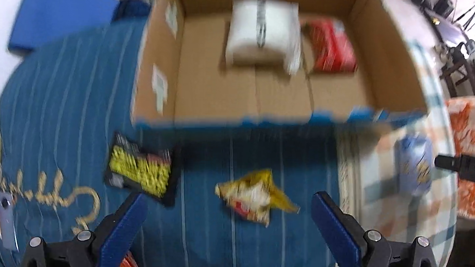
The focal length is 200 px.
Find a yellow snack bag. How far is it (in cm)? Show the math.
Location: (254, 198)
Endpoints: (236, 213), (275, 184)
Size in the image = sqrt((275 - 236)^2 + (213 - 184)^2) = 49 px
Real size ≈ 5.7 cm
Distance = focal length * real size / size in the image = 200 * 5.7 / 49 = 23.3 cm
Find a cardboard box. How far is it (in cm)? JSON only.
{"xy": [388, 47], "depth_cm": 20.9}
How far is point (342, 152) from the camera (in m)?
0.271
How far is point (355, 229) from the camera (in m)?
0.067
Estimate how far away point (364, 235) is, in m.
0.063
